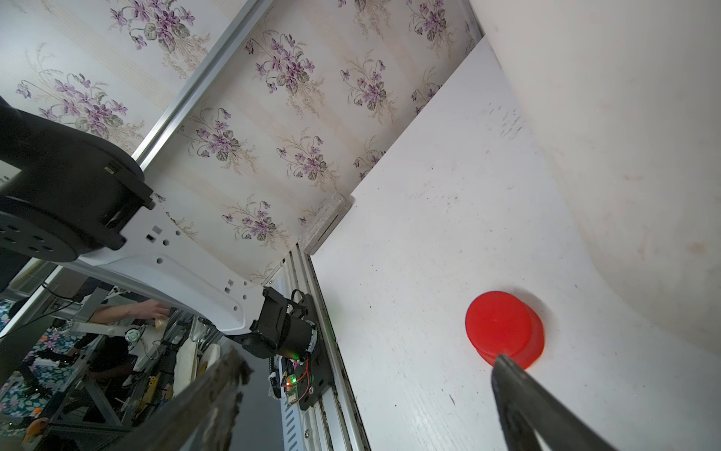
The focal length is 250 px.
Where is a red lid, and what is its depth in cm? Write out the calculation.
Location: (504, 326)
Endpoints: (479, 354), (528, 307)
Apparent size = sqrt((528 - 479)^2 + (354 - 307)^2) = 68 px
Physical size ≈ 6.5 cm
Distance from the camera = focal length * physical size / apparent size = 250 * 6.5 / 68 = 23.9 cm
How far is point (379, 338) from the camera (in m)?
0.379
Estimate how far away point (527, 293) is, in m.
0.281
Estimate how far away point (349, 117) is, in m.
0.652
